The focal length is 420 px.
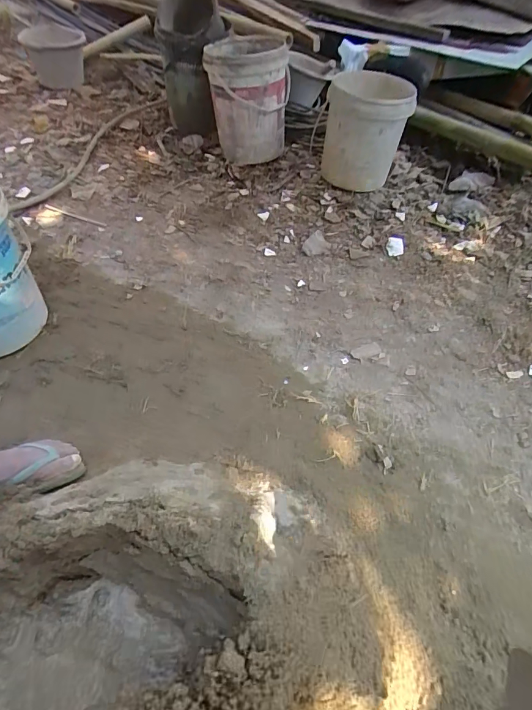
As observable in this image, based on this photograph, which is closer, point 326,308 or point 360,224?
point 326,308

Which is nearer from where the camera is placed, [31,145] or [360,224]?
[360,224]

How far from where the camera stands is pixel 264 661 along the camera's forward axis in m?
0.493

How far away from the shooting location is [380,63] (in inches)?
66.24

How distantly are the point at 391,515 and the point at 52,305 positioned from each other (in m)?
1.095

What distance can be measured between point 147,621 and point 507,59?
84.39 inches

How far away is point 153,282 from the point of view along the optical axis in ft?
4.288

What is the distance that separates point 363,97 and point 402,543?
131.3cm

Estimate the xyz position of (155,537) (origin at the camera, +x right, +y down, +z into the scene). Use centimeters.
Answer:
(-15.4, 25.3, 58.1)

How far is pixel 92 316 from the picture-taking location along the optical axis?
1226 millimetres

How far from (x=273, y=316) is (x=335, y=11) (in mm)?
1631

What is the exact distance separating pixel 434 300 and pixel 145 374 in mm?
893

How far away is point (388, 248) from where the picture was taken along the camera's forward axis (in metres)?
1.459

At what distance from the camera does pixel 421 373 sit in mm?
1121

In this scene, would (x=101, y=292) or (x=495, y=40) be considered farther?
(x=495, y=40)

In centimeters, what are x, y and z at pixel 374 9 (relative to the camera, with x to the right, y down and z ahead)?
(46.4, -147.7, 178.5)

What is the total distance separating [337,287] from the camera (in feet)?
4.430

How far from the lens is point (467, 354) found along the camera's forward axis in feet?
3.833

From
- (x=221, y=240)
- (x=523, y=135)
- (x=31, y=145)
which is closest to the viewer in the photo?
(x=221, y=240)

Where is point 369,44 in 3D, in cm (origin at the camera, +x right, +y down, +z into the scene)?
(41.2, -123.9, 167.0)

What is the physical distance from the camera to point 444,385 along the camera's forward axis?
1090 millimetres

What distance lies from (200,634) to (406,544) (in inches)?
16.45

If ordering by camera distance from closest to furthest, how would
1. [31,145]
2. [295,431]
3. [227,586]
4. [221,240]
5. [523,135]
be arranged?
[227,586] → [295,431] → [221,240] → [523,135] → [31,145]
